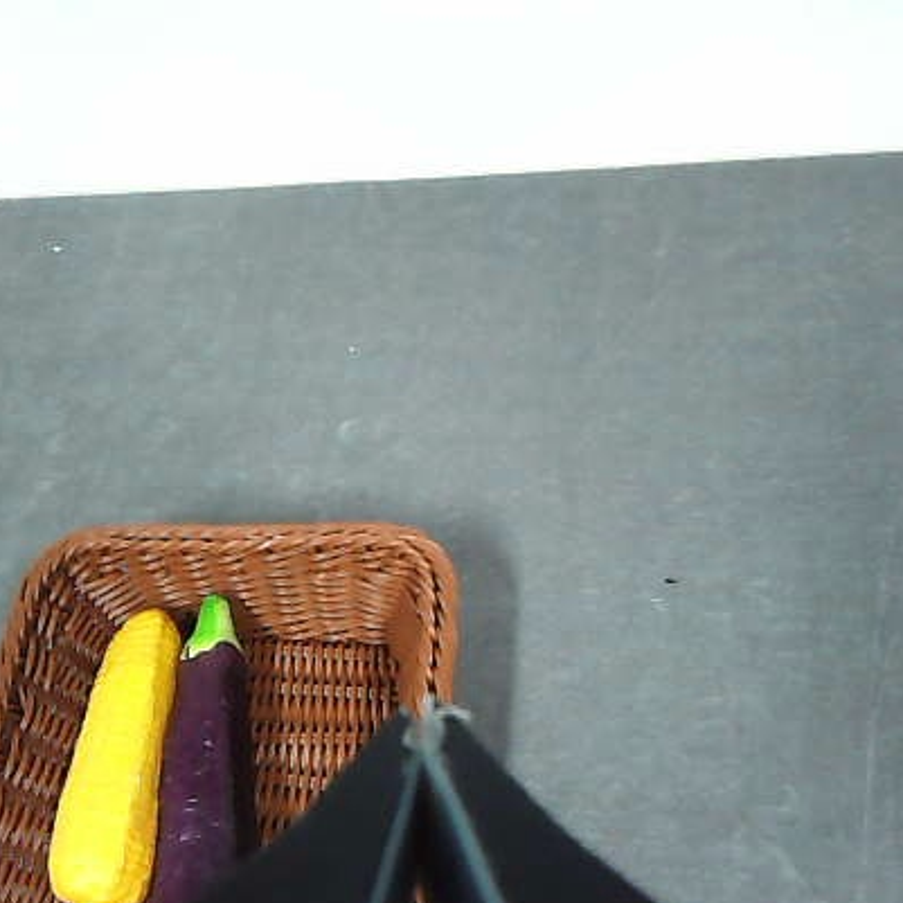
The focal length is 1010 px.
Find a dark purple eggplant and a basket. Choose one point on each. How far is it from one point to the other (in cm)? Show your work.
Dark purple eggplant: pixel (203, 769), depth: about 41.0 cm
Basket: pixel (59, 654), depth: about 44.3 cm
Offset in the image plane: about 8.2 cm
Depth offset = 44.3 - 41.0 = 3.3 cm
Straight-line distance = sqrt(offset in the image plane^2 + depth offset^2) = sqrt(8.2^2 + 3.3^2) = 8.8 cm
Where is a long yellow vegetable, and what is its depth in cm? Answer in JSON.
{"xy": [118, 769], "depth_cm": 41.2}
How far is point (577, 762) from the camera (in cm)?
44.2
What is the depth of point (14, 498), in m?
0.55
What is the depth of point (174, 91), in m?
0.59
